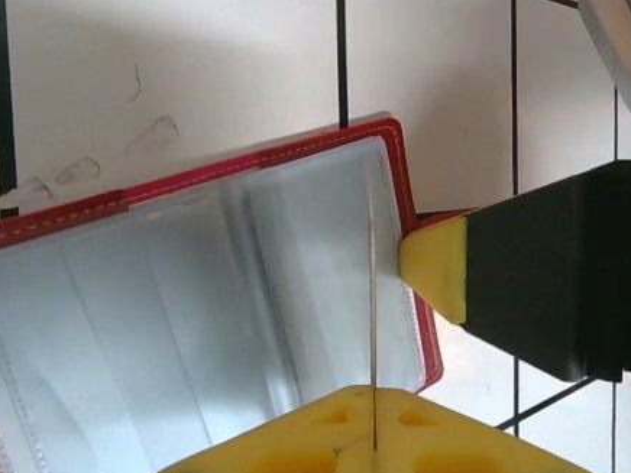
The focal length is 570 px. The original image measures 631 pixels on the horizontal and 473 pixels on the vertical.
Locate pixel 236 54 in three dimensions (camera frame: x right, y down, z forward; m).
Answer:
(-0.023, -0.053, 0.167)

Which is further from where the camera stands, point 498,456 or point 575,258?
point 575,258

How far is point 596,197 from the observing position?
15.0 cm

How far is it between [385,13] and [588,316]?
4.83 inches

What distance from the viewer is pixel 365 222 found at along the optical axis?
192 mm

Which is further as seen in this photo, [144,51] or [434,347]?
[434,347]

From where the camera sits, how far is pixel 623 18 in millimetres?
152

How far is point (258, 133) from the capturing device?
0.567 ft

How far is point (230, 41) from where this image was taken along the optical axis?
0.541 feet

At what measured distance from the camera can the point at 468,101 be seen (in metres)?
0.23

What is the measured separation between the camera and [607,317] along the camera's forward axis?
6.07 inches

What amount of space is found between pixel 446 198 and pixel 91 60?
0.14 m

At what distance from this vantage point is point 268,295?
0.17 metres

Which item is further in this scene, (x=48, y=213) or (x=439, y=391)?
(x=439, y=391)

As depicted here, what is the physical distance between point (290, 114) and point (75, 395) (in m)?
0.10

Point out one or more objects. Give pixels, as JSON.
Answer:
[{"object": "thin credit card", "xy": [372, 278]}]

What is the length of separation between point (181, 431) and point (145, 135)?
0.08 meters

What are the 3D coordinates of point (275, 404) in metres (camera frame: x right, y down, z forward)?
(-0.012, 0.051, 0.177)
